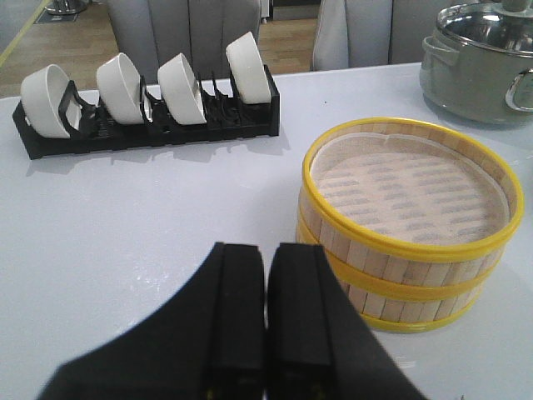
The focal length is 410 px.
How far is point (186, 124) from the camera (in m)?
0.676
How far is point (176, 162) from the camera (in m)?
0.651
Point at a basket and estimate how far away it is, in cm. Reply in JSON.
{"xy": [411, 206], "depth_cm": 44.1}
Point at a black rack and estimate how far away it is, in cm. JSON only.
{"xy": [231, 120], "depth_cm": 70.8}
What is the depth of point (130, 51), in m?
1.376
